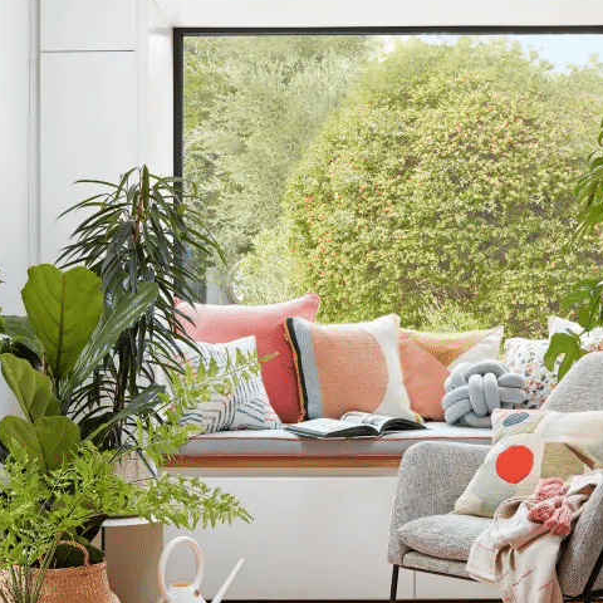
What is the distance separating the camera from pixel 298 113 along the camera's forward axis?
198 inches

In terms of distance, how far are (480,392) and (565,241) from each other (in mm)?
1005

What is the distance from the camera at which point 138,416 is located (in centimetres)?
329

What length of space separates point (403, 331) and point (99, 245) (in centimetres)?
149

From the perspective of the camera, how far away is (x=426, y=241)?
196 inches

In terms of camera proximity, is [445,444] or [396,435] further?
[396,435]

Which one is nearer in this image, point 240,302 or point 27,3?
point 27,3

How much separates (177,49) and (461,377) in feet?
6.03

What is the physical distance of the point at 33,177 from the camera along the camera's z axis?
420 cm

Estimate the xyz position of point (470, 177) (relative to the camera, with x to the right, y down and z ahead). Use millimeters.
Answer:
(739, -541, 4987)

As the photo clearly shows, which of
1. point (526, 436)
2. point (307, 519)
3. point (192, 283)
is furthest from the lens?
point (192, 283)

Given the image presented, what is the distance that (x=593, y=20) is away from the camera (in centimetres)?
460

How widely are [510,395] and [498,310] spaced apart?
719 millimetres

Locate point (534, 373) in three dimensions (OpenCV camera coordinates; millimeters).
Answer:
(906, 280, 4396)

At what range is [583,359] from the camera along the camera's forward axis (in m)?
3.53

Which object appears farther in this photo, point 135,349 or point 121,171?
point 121,171

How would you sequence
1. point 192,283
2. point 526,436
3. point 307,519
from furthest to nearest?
point 192,283
point 307,519
point 526,436

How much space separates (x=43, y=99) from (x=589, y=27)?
2.24m

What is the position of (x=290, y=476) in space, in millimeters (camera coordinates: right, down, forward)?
(-38, 613, 3983)

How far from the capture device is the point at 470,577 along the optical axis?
2927 mm

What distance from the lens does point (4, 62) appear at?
3899mm

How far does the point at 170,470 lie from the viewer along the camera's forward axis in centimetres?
403

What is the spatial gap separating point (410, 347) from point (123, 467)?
4.72 ft
